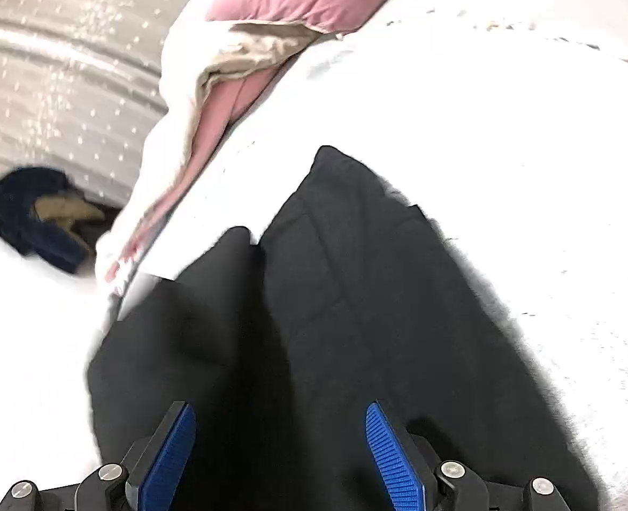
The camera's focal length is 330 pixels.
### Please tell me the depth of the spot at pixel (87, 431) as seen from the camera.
about 47.7 inches

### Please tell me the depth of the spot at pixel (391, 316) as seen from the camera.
about 7.0 inches

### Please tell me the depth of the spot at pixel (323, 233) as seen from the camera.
about 9.7 inches

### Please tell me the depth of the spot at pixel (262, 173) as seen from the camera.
about 18.2 inches

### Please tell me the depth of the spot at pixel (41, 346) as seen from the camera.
about 53.5 inches

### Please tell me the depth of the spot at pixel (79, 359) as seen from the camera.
about 58.6 inches

